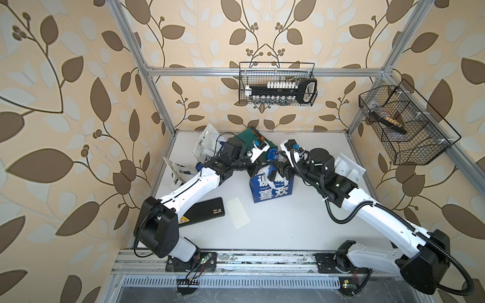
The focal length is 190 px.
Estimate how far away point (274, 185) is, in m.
0.855
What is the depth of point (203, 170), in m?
0.578
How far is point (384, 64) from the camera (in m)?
0.913
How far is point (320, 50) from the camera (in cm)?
87.0
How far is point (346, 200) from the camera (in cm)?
50.9
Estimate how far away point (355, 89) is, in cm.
102.4
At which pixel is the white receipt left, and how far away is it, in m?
(240, 217), 0.881 m
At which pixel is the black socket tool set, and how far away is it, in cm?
(302, 91), 82.8 cm
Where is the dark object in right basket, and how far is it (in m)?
(383, 121), 0.752 m
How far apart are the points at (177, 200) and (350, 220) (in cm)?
45.3
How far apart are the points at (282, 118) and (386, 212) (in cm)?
81.9
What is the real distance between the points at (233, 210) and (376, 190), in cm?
79.0
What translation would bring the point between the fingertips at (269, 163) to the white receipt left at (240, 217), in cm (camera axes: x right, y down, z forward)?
-12.9, 26.3, 10.2
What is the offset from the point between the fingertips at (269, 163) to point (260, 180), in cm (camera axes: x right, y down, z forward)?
-3.6, 8.2, 5.4
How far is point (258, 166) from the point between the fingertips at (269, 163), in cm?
10.6
